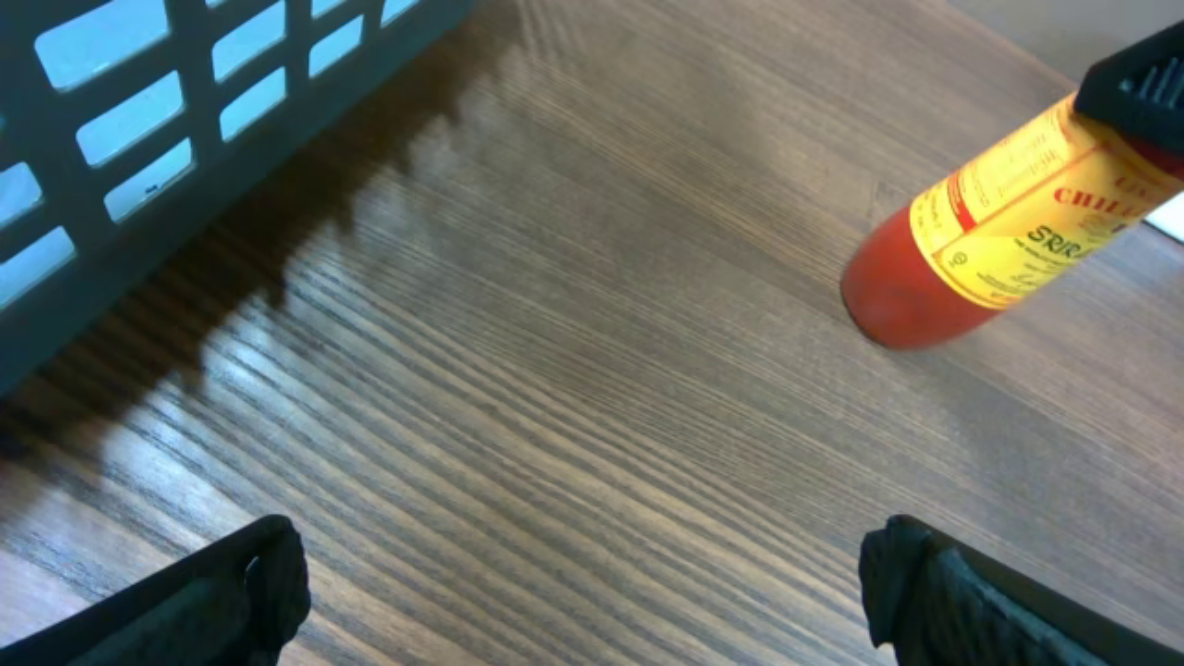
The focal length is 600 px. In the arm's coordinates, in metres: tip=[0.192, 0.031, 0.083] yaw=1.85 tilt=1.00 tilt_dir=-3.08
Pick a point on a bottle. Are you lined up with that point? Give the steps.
Bottle: pixel (1029, 209)
Where the gripper would land if lowered straight down: (483, 600)
Offset right in the picture ≈ 0.166 m
Offset up in the picture ≈ 0.125 m
Picture right, in the arm's axes = (cos(yaw), sin(yaw)) = (cos(1.85), sin(1.85)) = (-0.276, 0.961)
Picture up, in the arm's axes = (-sin(yaw), cos(yaw)) = (-0.961, -0.276)
Move = offset right × picture right + offset up × picture up = 0.166 × (-0.276, 0.961) + 0.125 × (-0.961, -0.276) = (-0.166, 0.125) m
Goal = tip + move = (0.192, 0.031) + (-0.166, 0.125) = (0.026, 0.156) m
Length of the move = √((-0.166)² + 0.125²) = 0.208 m
Lined up (within 0.02 m)? 0.208 ≥ 0.02, so no
